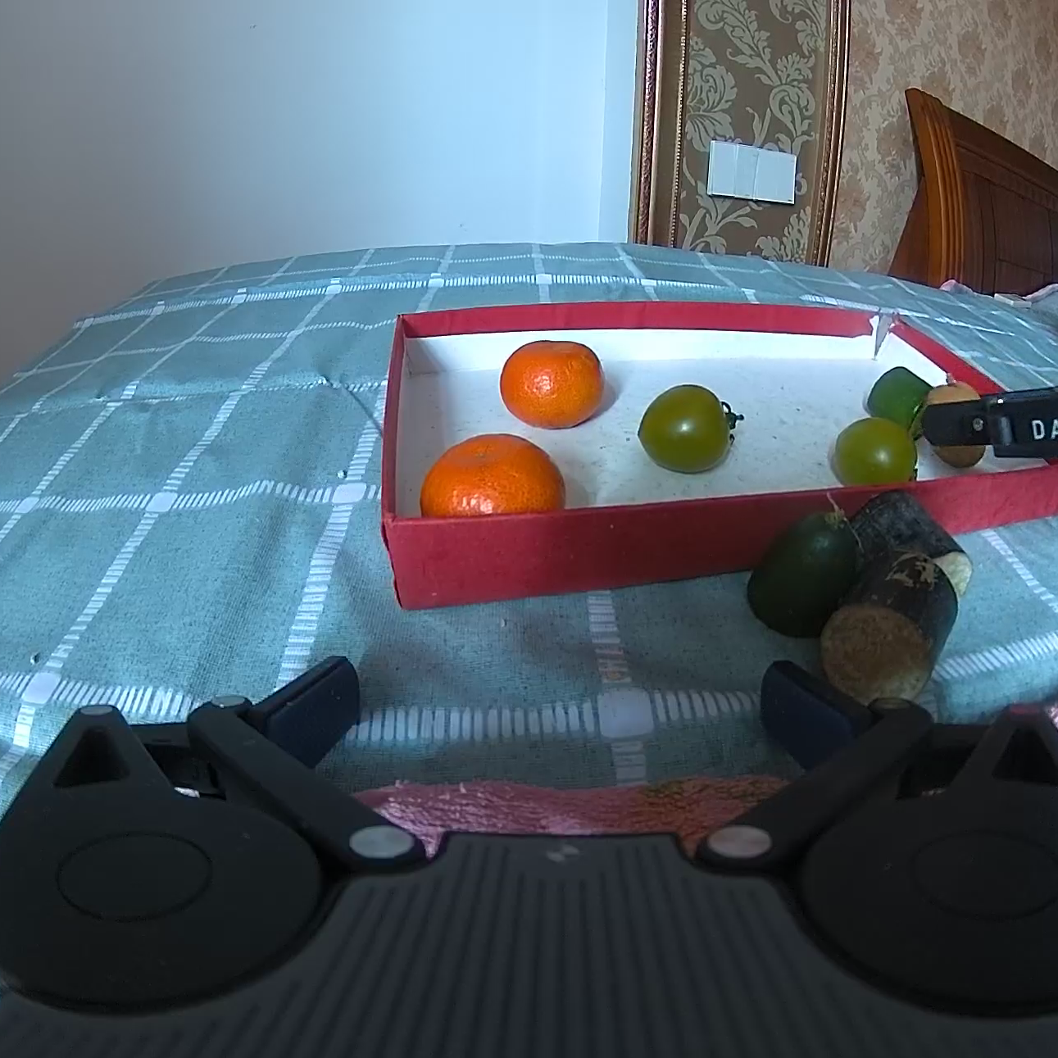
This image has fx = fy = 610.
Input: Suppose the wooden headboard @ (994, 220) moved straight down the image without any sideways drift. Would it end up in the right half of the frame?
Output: Yes.
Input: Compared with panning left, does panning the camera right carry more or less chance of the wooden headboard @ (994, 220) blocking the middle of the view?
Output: More.
